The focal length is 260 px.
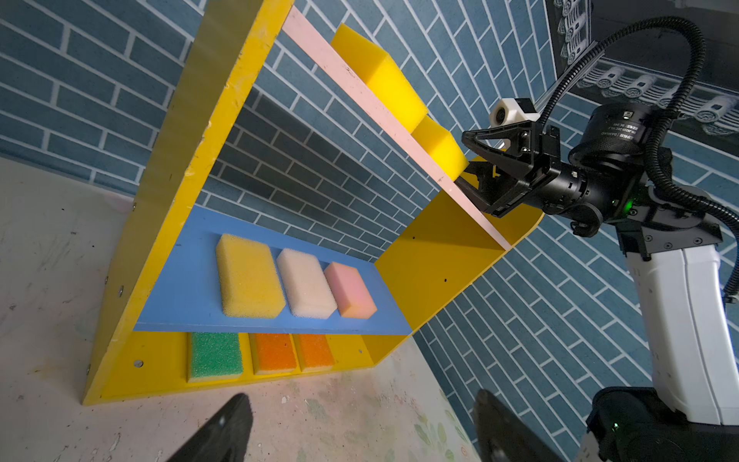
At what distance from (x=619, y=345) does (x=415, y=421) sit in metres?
0.51

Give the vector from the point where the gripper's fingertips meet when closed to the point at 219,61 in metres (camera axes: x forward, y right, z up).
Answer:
(0.074, -0.090, 0.167)

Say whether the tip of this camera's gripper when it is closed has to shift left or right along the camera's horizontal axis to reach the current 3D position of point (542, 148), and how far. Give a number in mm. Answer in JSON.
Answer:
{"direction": "right", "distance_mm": 188}

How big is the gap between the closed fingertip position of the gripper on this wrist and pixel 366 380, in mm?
557

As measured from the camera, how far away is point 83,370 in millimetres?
301

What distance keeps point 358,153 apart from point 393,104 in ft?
1.59

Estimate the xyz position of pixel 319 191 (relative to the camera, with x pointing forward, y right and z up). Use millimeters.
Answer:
(710, -111, 156)

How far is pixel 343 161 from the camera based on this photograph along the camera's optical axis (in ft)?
2.22

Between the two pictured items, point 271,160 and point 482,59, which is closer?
point 271,160

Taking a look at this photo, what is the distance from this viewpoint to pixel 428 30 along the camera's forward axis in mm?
558

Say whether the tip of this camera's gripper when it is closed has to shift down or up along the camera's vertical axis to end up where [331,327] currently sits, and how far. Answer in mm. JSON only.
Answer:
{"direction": "down", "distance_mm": 60}

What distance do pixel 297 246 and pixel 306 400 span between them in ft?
0.86

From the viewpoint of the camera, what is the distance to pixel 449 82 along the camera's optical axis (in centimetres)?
66.4

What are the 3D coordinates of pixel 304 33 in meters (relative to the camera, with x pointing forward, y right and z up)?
(0.143, -0.031, 0.113)

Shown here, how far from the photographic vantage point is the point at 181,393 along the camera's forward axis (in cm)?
34.8

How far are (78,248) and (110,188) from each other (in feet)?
0.61

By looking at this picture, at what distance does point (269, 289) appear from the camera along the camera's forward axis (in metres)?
0.34

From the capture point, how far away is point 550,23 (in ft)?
2.21

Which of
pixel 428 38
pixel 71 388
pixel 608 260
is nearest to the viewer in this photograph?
pixel 71 388

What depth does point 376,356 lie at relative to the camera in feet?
2.10

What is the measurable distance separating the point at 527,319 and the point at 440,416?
1.154ft

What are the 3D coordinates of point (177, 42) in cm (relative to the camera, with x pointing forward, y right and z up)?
(41.4, -29.1, 31.4)

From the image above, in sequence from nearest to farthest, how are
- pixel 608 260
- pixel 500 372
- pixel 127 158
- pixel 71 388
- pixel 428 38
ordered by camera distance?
pixel 71 388 < pixel 127 158 < pixel 428 38 < pixel 608 260 < pixel 500 372

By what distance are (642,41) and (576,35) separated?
149 millimetres

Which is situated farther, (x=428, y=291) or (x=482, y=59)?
(x=482, y=59)

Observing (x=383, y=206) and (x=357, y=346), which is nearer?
(x=357, y=346)

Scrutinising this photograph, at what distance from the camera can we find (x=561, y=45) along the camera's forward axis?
2.411ft
